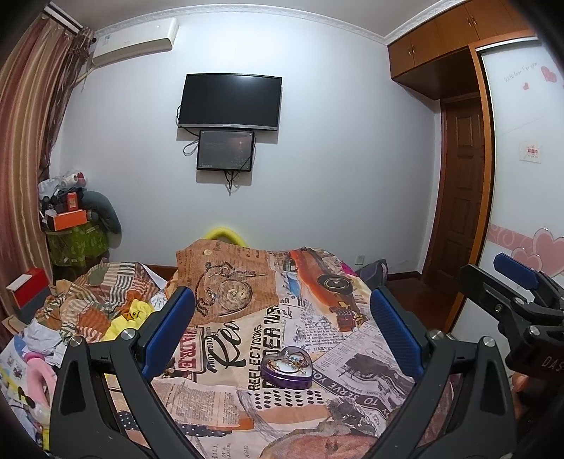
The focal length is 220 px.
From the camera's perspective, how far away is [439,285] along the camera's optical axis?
67.99 inches

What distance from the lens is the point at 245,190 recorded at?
1573mm

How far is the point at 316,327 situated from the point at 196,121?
145.7 centimetres

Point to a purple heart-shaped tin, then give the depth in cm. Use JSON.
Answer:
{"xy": [287, 369], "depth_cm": 34.5}

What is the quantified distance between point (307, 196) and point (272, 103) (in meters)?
0.765

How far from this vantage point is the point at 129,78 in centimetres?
113.2

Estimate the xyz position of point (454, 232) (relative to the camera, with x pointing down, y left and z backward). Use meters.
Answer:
(0.045, -1.646, -1.595)

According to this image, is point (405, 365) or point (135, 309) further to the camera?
point (135, 309)

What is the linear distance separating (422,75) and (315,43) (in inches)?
39.06

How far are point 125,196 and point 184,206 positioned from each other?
53.2 cm

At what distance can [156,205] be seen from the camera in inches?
57.29

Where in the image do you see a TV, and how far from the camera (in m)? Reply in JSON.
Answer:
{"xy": [228, 101], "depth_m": 1.322}

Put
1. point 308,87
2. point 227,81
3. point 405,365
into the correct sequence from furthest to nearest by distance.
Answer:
1. point 308,87
2. point 227,81
3. point 405,365

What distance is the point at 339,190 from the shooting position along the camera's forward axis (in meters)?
1.711

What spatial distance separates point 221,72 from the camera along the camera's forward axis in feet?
4.277

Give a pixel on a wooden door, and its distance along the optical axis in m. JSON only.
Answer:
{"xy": [462, 191], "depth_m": 1.490}

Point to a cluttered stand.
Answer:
(73, 233)

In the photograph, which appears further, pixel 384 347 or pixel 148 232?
pixel 148 232

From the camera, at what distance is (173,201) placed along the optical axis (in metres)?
1.480

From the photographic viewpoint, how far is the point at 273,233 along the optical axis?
1699 mm

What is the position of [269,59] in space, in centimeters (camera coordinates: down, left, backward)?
(-133.3, 10.7, -133.9)
